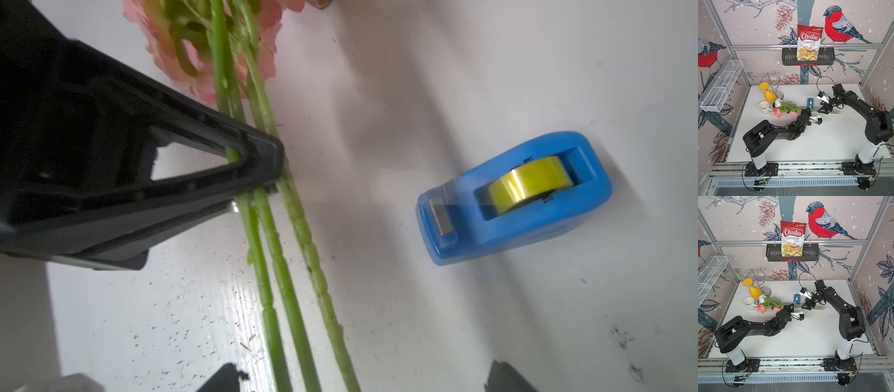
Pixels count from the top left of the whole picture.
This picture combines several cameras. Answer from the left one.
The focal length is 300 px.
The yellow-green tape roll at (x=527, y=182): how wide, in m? ~0.021 m
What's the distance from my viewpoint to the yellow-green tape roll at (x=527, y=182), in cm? ~17.9 cm
